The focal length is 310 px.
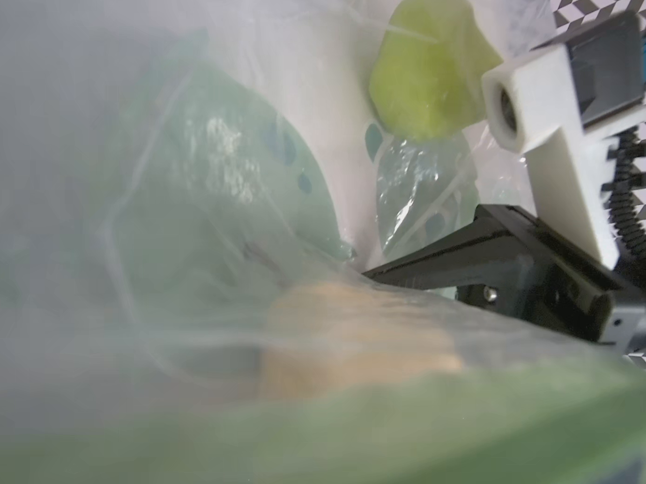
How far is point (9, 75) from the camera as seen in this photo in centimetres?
7.9

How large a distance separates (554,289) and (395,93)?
129 millimetres

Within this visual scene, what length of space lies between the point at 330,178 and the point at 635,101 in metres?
0.125

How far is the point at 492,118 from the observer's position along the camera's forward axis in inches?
5.48

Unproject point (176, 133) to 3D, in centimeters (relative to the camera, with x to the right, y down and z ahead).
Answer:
(-4.7, -3.3, 10.6)

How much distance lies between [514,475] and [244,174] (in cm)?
12.1

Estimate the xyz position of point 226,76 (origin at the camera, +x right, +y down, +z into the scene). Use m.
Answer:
(-0.036, -0.059, 0.122)

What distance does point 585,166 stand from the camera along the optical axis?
11.8 centimetres

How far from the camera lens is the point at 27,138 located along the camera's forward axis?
8.1 cm

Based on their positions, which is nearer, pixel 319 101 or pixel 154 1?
pixel 154 1

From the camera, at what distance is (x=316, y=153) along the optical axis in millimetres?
157

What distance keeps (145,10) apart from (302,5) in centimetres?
8.1

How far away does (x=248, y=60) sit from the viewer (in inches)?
5.12

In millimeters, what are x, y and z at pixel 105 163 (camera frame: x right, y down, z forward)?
(-61, -21, 93)

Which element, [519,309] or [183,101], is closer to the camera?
[183,101]

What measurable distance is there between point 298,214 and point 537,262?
108 mm

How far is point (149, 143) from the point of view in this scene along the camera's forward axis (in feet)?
0.329

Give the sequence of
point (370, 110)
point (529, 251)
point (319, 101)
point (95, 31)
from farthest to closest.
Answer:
1. point (370, 110)
2. point (319, 101)
3. point (529, 251)
4. point (95, 31)

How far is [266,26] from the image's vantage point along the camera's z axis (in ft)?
0.454

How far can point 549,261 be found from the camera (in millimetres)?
132

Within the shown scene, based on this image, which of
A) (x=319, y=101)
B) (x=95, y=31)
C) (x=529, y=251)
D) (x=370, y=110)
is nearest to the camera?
(x=95, y=31)

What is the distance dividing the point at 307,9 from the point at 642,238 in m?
0.192

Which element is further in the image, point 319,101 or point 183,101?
point 319,101
